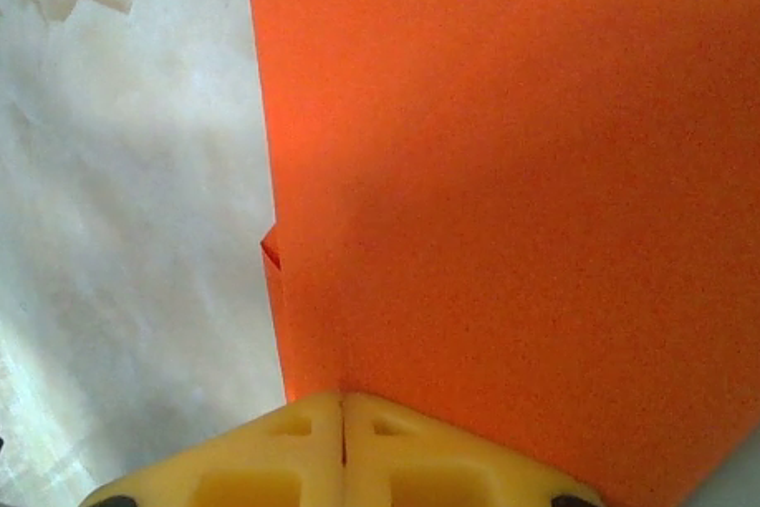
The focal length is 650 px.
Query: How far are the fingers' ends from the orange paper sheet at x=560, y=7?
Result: 6.5cm
